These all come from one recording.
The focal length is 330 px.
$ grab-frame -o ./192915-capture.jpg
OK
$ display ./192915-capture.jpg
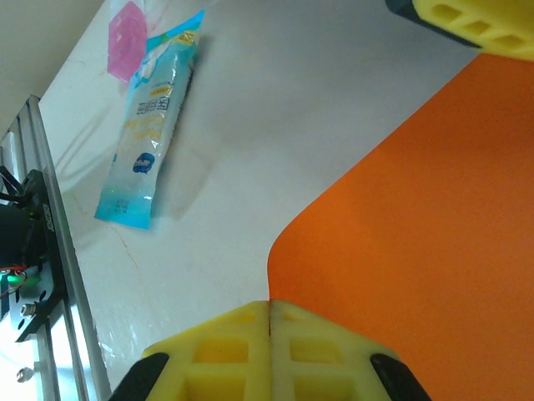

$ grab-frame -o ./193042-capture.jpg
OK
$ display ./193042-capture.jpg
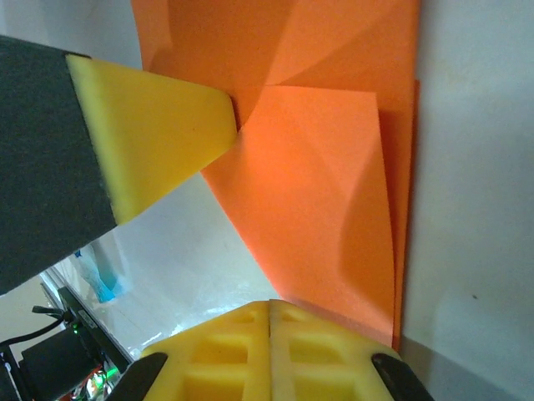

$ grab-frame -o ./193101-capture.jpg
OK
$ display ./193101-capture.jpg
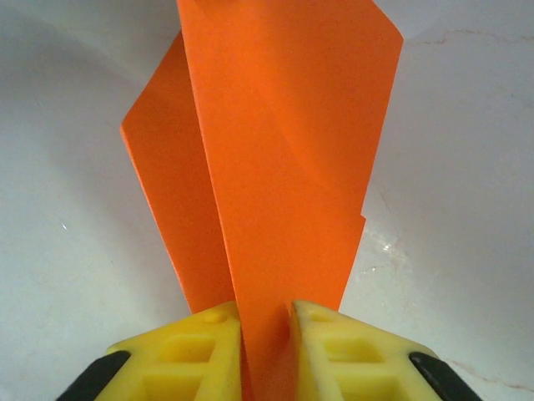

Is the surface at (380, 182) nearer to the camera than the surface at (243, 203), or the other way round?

the surface at (243, 203)

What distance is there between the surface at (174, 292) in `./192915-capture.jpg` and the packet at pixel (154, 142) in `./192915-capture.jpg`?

11.0 cm

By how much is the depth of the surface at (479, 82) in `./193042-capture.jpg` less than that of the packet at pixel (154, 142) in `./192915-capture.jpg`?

19.0 cm

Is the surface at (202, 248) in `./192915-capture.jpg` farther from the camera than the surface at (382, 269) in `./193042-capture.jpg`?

yes

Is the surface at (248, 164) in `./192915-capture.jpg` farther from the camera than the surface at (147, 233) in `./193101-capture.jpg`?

yes

